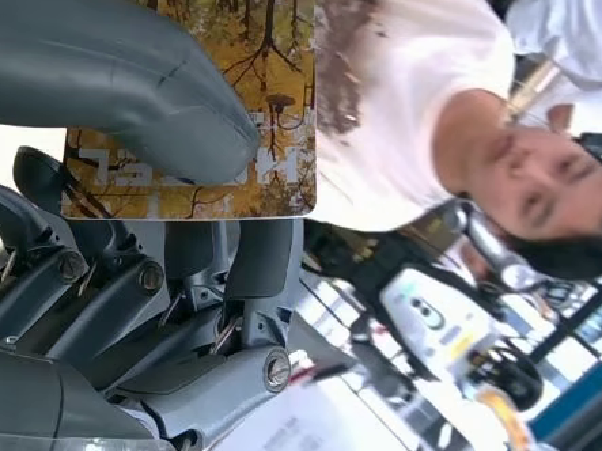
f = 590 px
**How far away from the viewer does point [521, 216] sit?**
Depth: 870 millimeters.

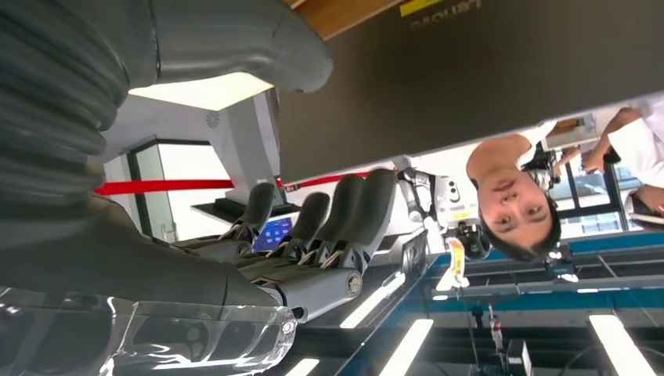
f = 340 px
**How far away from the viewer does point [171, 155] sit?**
Depth: 3613 millimeters.

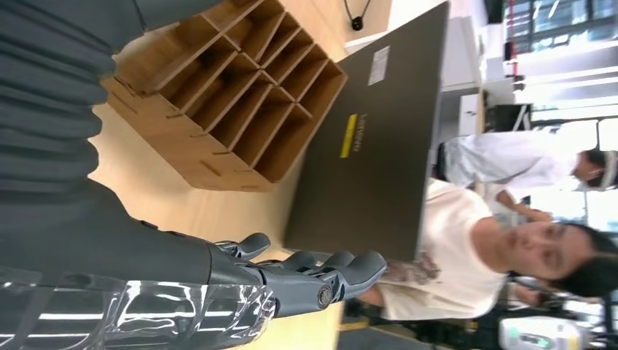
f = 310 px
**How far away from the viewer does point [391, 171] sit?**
Depth: 411 millimeters.

